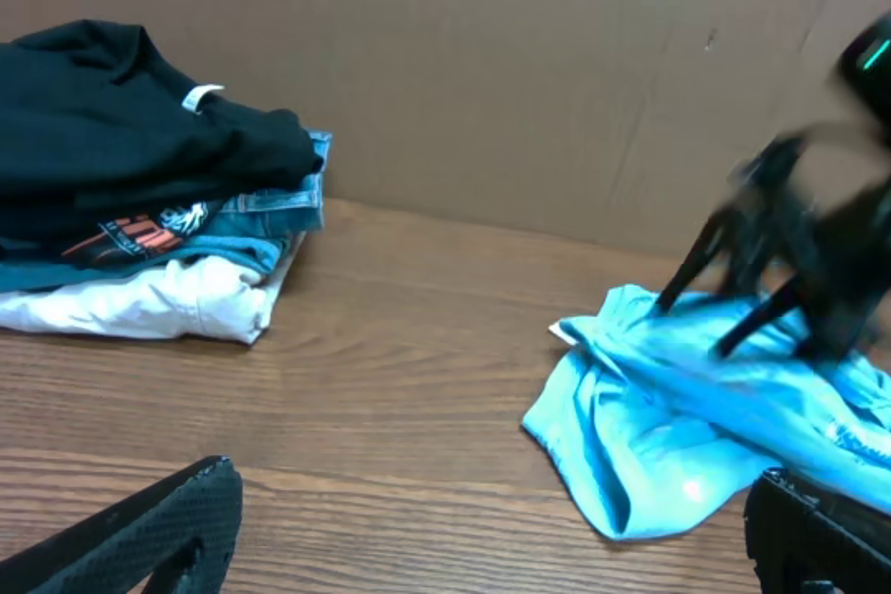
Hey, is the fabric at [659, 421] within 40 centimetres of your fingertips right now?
yep
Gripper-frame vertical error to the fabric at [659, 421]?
down by 16.3 centimetres
